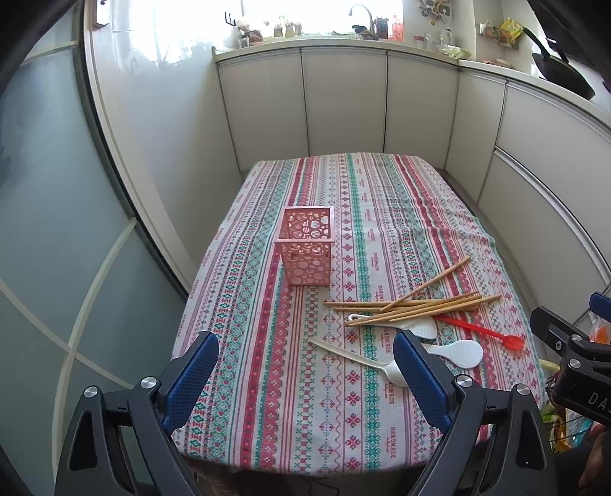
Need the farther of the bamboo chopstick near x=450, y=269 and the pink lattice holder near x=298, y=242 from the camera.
bamboo chopstick
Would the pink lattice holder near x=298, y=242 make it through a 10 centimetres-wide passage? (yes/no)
yes
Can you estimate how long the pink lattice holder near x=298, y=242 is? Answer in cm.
12.0
